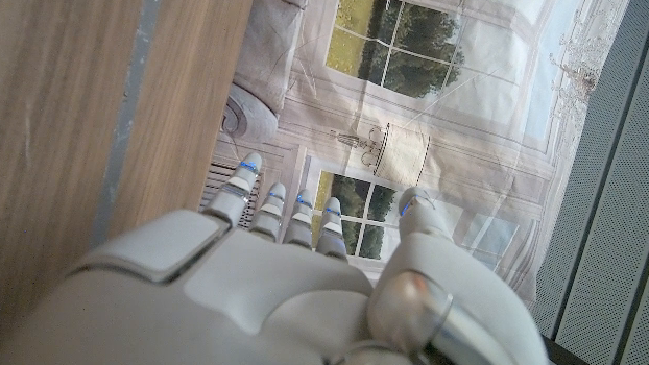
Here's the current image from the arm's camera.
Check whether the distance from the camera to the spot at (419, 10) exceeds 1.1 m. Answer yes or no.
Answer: no
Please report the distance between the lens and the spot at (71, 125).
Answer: 0.140 m
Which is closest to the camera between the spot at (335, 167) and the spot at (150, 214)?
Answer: the spot at (150, 214)
